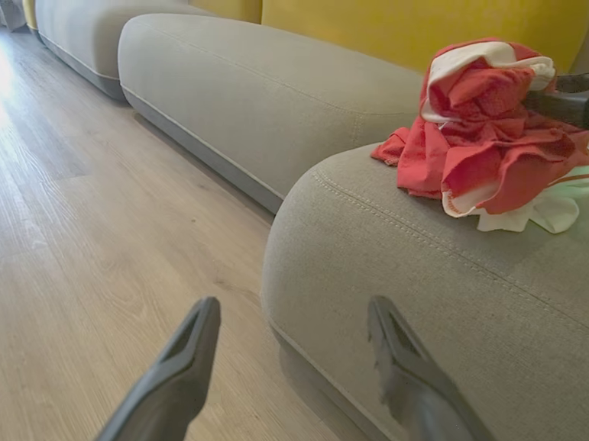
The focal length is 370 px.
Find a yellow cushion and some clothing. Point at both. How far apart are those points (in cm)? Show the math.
Yellow cushion: pixel (396, 29), depth ≈ 112.9 cm
Clothing: pixel (484, 153), depth ≈ 29.7 cm
Gap across the image ≈ 64.6 cm
Depth gap = 112.9 − 29.7 = 83.2 cm
Distance = √(gap across the image² + depth gap²) = √(64.6² + 83.2²) = 105.3 cm
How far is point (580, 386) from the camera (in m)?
0.271
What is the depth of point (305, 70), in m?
0.821
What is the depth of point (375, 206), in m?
0.382
